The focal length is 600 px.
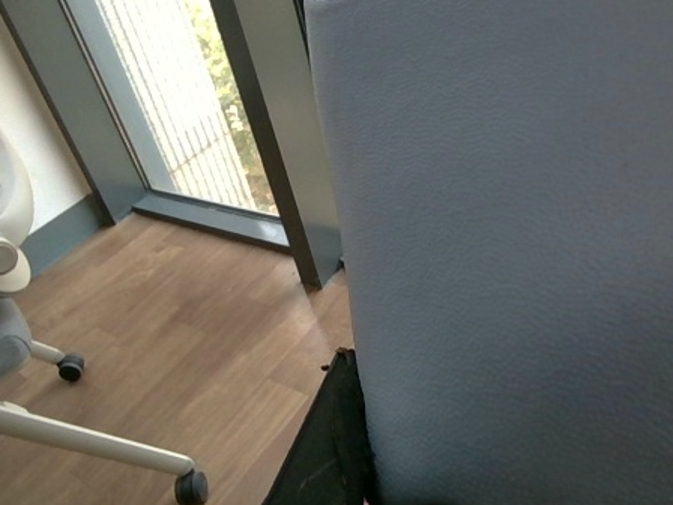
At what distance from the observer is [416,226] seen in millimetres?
75

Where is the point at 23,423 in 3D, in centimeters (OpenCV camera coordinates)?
(-37.0, 20.1, 69.5)

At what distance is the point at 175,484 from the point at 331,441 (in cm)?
89.8

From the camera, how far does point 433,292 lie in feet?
0.242

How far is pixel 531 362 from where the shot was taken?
0.069m

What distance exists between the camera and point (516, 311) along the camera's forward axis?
0.231 ft

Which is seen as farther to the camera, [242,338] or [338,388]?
[242,338]

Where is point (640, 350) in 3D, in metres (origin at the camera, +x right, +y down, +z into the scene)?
(0.033, 0.011, 0.065)

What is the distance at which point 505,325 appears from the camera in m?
0.071

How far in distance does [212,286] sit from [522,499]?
1293 mm

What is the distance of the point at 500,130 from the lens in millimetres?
75

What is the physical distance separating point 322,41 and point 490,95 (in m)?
0.025

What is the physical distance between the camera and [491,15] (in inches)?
2.92

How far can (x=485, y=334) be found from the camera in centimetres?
7.1

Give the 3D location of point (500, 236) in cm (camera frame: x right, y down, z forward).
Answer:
(2.0, -0.2, 7.3)

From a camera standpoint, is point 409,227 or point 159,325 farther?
point 159,325

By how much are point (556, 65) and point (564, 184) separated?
0.014 m

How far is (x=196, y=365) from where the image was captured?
1.118m

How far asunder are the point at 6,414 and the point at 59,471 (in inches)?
14.82

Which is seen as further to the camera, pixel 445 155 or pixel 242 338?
pixel 242 338
